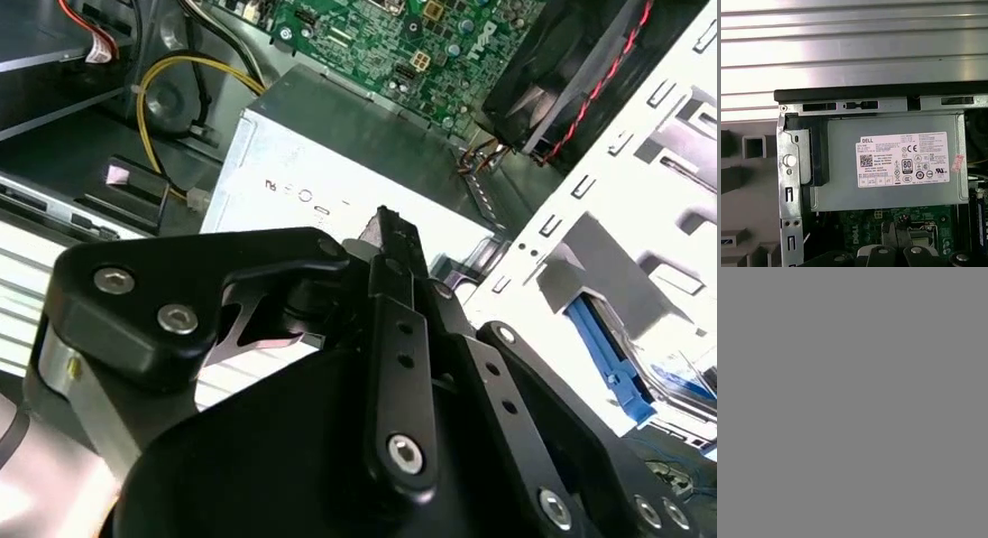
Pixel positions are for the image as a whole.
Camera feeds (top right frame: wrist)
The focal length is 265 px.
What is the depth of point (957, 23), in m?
0.387
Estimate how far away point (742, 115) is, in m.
0.375
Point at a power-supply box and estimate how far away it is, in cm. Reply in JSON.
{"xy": [892, 165], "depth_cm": 22.2}
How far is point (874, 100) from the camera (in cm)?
21.3
